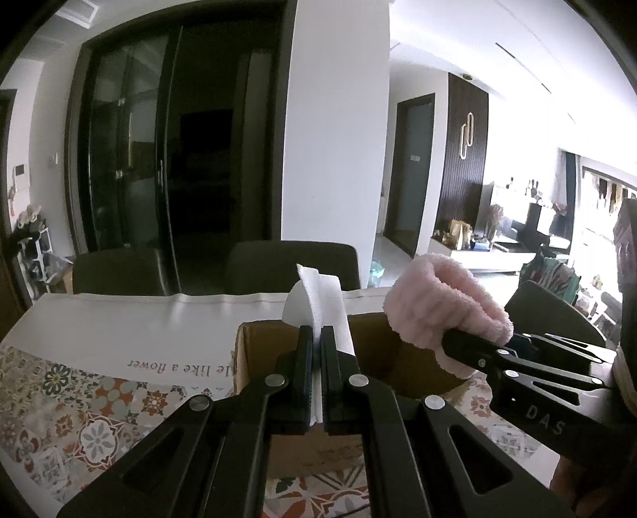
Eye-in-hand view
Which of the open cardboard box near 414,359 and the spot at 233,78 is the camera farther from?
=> the spot at 233,78
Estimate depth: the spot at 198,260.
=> about 1.54 meters
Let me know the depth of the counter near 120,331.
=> about 0.42 meters
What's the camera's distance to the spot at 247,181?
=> about 1.40 meters
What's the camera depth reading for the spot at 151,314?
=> about 0.50 meters
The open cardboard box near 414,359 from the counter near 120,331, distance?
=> about 0.60 meters
